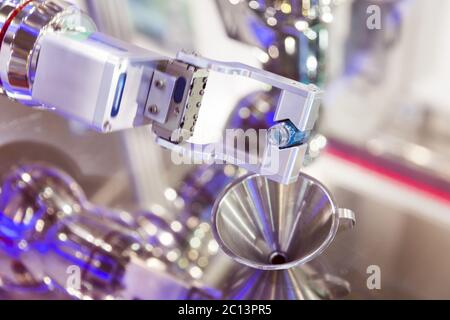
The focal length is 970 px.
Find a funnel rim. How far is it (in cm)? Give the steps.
Location: (286, 264)
Opposite edges: (212, 227), (338, 228)
Apparent size = √((338 - 212)² + (228 - 227)²) = 126 px
Real size ≈ 9.7 cm
Distance = focal length · real size / apparent size = 970 · 9.7 / 126 = 74.7 cm
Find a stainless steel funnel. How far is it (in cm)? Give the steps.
Location: (277, 221)
Opposite edges: (213, 224), (354, 219)
Apparent size = √((354 - 213)² + (224 - 219)²) = 141 px
Real size ≈ 11.4 cm
Distance = focal length · real size / apparent size = 970 · 11.4 / 141 = 78.4 cm
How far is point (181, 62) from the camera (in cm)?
72.0
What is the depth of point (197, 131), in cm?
74.9
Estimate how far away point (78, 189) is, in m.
0.937
